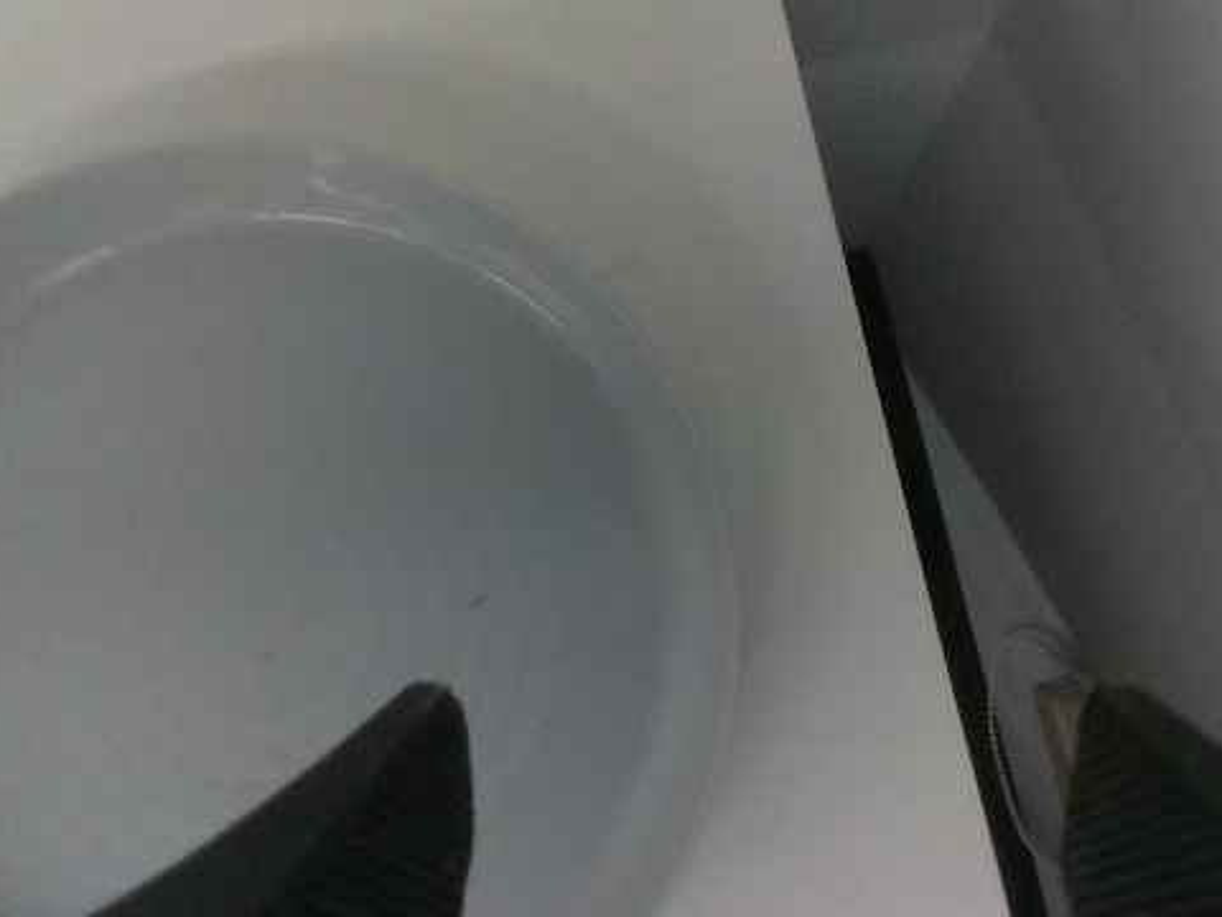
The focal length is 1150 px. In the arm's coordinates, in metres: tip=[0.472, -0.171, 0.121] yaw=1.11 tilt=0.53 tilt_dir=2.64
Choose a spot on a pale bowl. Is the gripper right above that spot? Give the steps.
Pale bowl: pixel (232, 510)
Spot straight below the gripper: (729, 724)
Error right in the picture ≈ -0.097 m
Error up in the picture ≈ 0.041 m
Picture right, in the arm's axes = (cos(yaw), sin(yaw)) = (cos(1.11), sin(1.11)) = (0.445, 0.896)
Picture up, in the arm's axes = (-sin(yaw), cos(yaw)) = (-0.896, 0.445)
Move = error right × picture right + error up × picture up = -0.097 × (0.445, 0.896) + 0.041 × (-0.896, 0.445) = (-0.080, -0.069) m
Target = tip + move = (0.472, -0.171) + (-0.080, -0.069) = (0.392, -0.240) m
Distance to move = √((-0.080)² + (-0.069)²) = 0.106 m
Lined up (within 0.02 m)? 0.106 ≥ 0.02, so no
